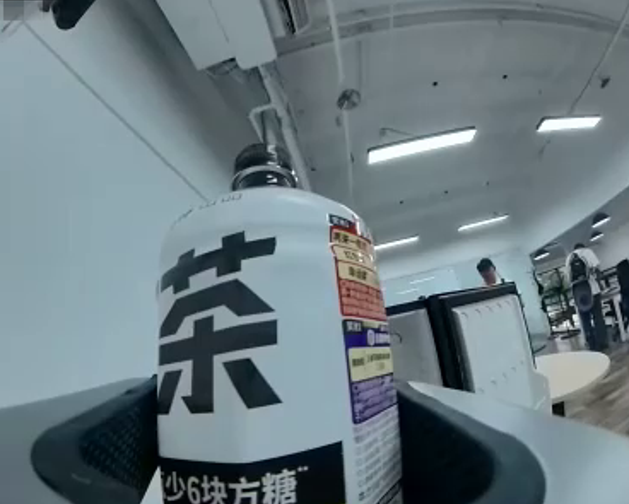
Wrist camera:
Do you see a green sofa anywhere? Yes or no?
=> No.
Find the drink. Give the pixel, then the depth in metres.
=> (272, 429), 0.059 m
